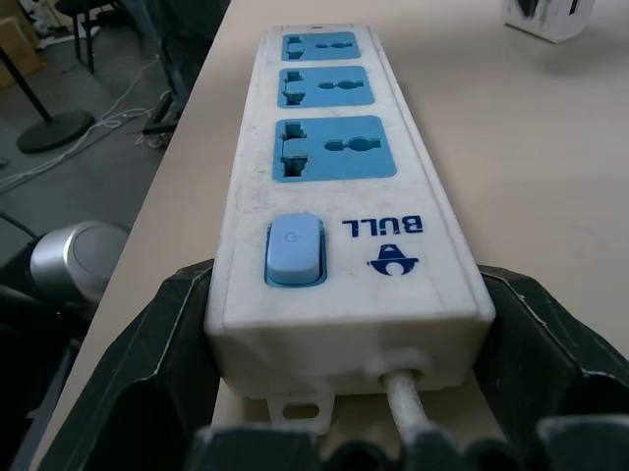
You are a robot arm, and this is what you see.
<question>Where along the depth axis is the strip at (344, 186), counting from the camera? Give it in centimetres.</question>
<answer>9.8 centimetres</answer>
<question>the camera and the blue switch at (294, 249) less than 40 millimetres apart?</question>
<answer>Nope</answer>
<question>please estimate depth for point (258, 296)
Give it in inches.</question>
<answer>2.9 inches</answer>
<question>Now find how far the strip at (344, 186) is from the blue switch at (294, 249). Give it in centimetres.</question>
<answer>2.7 centimetres</answer>
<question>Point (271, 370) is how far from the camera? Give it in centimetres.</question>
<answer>8.0 centimetres</answer>
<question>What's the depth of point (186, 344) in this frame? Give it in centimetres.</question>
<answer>6.5 centimetres</answer>
